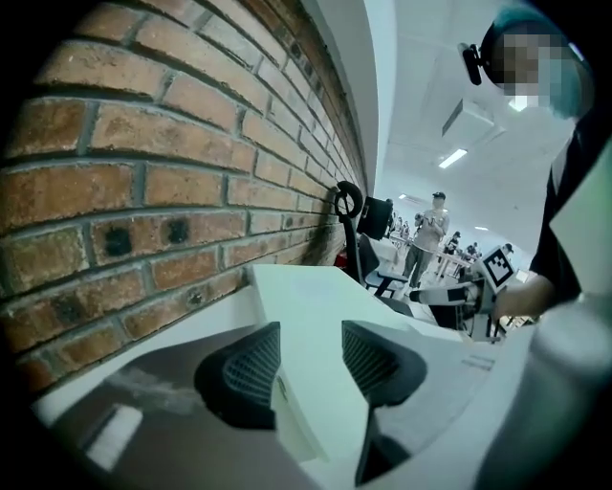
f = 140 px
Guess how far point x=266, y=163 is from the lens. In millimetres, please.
256 mm from the camera.
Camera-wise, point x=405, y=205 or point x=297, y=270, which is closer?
It looks like point x=297, y=270 is nearer.
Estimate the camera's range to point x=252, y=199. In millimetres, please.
I'd say 261 mm.
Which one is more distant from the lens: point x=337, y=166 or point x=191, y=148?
Point x=337, y=166, I'd say.
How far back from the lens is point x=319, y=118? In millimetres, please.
About 352 mm from the camera.
